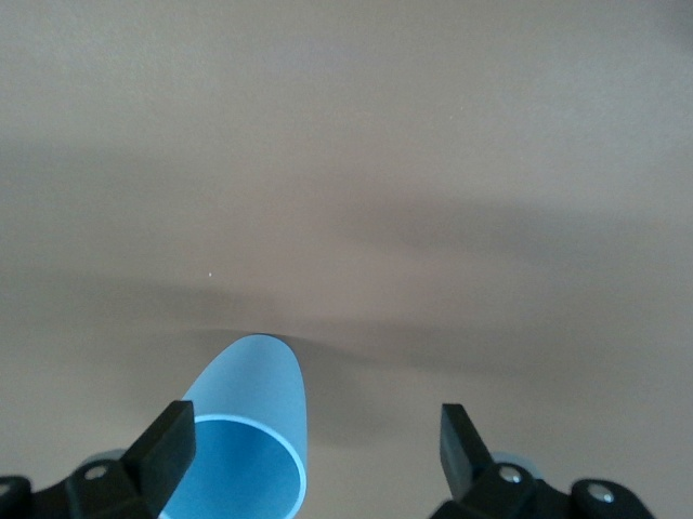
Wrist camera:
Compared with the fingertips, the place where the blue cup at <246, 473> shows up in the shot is lower.
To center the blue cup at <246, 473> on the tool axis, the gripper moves 0.049 m left and 0.074 m down.
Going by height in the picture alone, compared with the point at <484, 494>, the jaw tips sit higher.
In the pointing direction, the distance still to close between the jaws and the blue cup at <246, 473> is 0.073 m.
